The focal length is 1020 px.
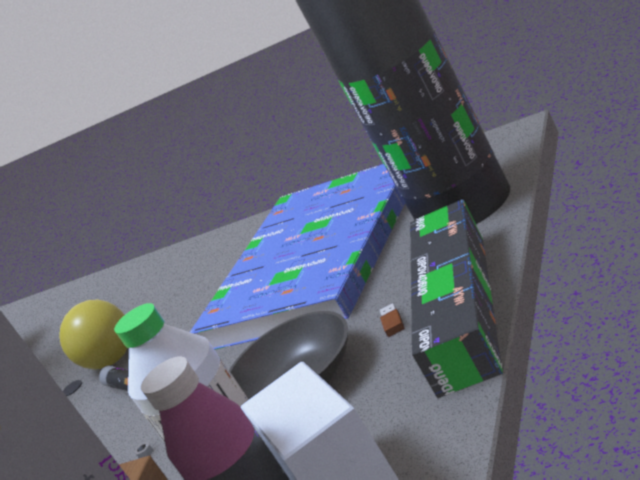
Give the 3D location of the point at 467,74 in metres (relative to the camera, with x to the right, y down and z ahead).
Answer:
(0.518, -0.581, 3.592)

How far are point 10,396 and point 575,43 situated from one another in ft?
10.328

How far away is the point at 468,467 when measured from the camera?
0.607 m

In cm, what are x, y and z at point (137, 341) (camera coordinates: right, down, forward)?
(-11.8, 6.6, 66.1)

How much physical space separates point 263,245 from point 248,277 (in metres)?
0.057

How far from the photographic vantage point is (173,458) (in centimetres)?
57.4

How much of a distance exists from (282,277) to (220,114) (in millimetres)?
3990

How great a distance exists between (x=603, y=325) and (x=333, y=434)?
1.520 metres

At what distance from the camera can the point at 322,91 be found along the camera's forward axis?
14.125 feet

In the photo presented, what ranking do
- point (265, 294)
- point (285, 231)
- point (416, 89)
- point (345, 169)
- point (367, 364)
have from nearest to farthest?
point (367, 364)
point (416, 89)
point (265, 294)
point (285, 231)
point (345, 169)

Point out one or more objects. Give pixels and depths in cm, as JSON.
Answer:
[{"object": "ball", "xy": [92, 334], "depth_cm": 95.1}, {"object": "plug", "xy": [391, 320], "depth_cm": 78.2}]

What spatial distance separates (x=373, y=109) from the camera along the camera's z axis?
32.47 inches

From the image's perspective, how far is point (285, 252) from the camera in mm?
953

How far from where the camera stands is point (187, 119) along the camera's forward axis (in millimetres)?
5063

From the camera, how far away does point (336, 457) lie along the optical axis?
1.913 ft

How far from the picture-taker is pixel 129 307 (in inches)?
43.11

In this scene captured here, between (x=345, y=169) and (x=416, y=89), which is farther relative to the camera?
(x=345, y=169)

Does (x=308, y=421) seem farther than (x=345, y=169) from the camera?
No
